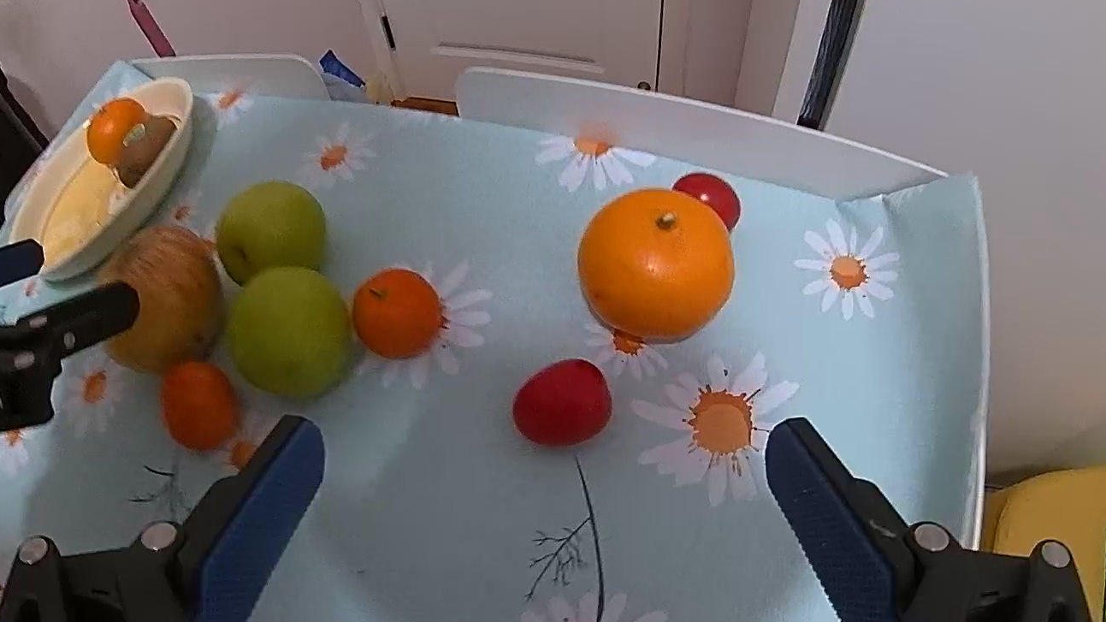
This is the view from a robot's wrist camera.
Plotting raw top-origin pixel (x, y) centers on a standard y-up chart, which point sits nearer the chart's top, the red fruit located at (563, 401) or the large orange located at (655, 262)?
the red fruit
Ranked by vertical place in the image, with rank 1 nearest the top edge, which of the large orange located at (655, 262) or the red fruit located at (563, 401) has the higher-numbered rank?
the red fruit
